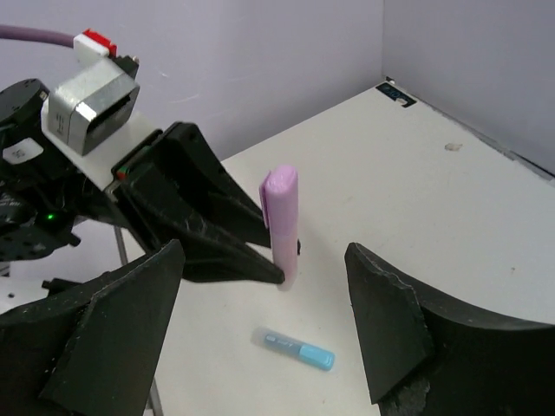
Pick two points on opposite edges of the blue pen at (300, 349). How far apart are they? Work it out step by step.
True size ≈ 11.2 cm
Edge pixels: (261, 334), (333, 363)
Size in pixels = √((333 − 261)² + (363 − 334)²) = 78 px
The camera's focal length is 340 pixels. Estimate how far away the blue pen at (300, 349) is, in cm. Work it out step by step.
Distance from the camera = focal length × true size ÷ size in pixels = 340 × 11.2 ÷ 78 = 48.8 cm
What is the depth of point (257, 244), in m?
0.271
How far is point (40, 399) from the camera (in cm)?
6.5
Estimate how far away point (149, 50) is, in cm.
59.3
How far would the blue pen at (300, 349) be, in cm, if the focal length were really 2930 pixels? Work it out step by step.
Distance from the camera = focal length × true size ÷ size in pixels = 2930 × 11.2 ÷ 78 = 420.7 cm
